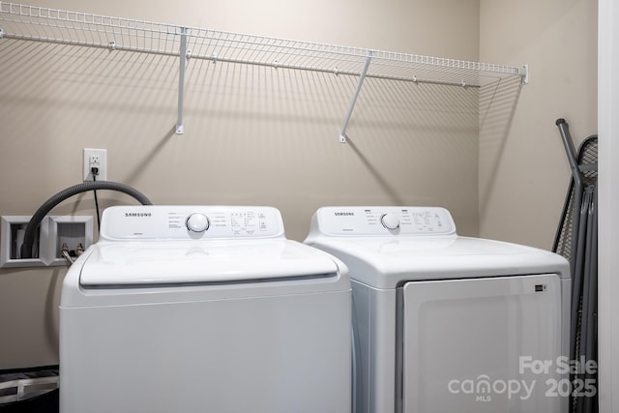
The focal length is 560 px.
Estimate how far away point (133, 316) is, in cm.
115.1
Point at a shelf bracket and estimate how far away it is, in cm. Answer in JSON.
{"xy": [181, 81], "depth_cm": 176.8}
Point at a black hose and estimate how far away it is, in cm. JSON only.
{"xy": [66, 195], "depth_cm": 166.4}
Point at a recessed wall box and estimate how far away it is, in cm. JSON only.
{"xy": [66, 237], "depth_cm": 176.0}
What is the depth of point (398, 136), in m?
2.108
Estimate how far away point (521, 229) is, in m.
1.958
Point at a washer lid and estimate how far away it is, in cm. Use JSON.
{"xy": [201, 262], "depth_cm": 123.7}
